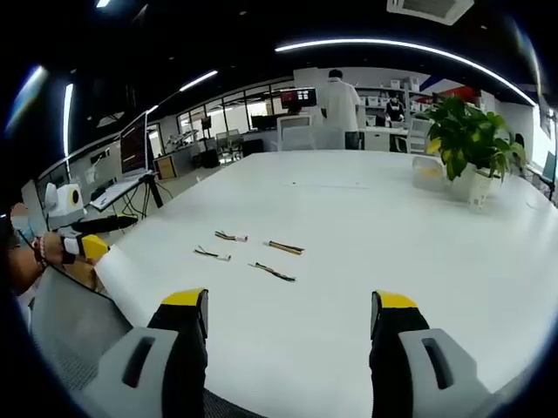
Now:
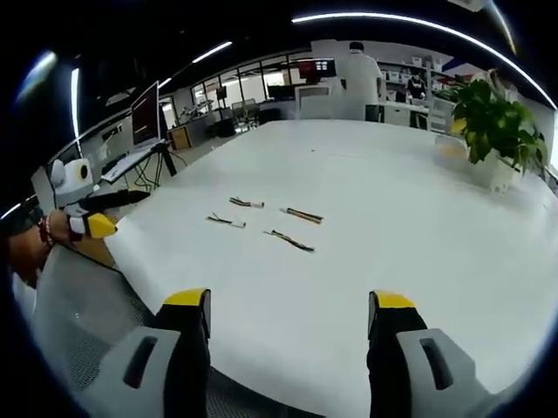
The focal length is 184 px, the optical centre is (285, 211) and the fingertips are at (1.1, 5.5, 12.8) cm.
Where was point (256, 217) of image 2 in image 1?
[240, 250]
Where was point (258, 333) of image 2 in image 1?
[249, 359]
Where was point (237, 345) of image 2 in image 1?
[231, 371]
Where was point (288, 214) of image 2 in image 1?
[270, 247]
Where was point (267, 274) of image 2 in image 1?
[252, 304]
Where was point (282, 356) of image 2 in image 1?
[273, 378]
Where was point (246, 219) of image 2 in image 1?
[231, 252]
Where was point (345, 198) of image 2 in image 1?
[325, 228]
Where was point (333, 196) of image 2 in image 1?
[313, 227]
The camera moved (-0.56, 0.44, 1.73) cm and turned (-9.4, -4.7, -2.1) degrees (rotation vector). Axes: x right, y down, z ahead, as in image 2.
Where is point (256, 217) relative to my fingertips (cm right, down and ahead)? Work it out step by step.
In image 1: (240, 250)
Lens distortion: small
Corrected for the turn = (240, 250) rotated by (9.4, 4.7, 2.1) degrees = (256, 218)
Shift in y = 218 - 217 = 1 px, too small to triangulate
Depth: about 33.8 cm
Right of the camera = (x - centre x) * depth / focal length = (256 - 285) * 33.8 / 184 = -5.3 cm
Down from the camera = (y - centre y) * depth / focal length = (217 - 211) * 33.8 / 184 = 1.1 cm
From the fingertips = (right, down, depth) - fingertips = (-5.3, 1.1, 33.8) - (1.1, 5.5, 12.8) = (-6.4, -4.4, 21.0) cm
Is that point where the fingertips would close? no
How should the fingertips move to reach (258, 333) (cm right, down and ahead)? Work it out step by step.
In image 1: (249, 359)
Lens distortion: too large to triangulate
Depth: about 17.0 cm
Right of the camera: about -3.0 cm
Down from the camera: about 13.7 cm
From the fingertips = (right, down, depth) - fingertips = (-3.0, 13.7, 17.0) - (1.1, 5.5, 12.8) = (-4.1, 8.2, 4.2) cm
Is that point where the fingertips would close? no
